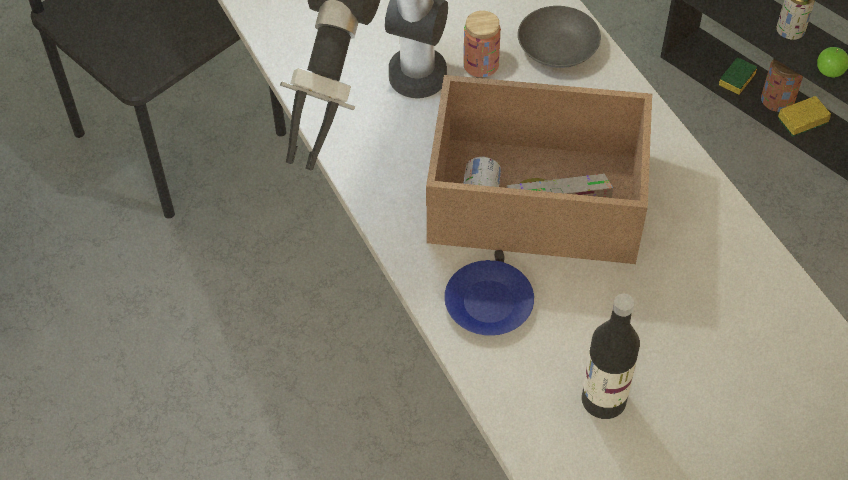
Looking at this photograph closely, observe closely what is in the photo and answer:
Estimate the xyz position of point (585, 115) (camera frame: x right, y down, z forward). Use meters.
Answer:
(0.299, -0.230, 2.504)

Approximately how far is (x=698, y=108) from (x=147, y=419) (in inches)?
65.31

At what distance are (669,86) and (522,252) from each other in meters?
1.40

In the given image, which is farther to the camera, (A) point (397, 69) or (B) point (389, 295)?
(B) point (389, 295)

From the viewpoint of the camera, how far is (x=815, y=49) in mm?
3420

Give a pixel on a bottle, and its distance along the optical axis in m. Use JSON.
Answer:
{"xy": [611, 362], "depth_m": 2.111}

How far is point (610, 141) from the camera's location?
2.55 m

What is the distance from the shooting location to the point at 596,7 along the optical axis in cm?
386.3

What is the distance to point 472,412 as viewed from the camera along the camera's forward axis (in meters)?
2.27

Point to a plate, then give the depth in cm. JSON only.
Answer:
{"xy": [489, 297], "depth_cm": 239.8}

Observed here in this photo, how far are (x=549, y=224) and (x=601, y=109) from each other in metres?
0.26

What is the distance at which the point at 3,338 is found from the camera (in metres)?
3.24

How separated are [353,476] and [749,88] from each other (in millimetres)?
1540

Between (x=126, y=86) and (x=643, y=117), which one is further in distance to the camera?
(x=126, y=86)

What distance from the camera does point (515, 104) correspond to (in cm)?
250.4

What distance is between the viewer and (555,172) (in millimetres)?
2561

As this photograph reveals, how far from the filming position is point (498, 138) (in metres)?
2.59

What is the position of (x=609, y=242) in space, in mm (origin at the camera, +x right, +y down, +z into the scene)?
(328, 4, 2398)

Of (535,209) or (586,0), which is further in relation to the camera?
(586,0)
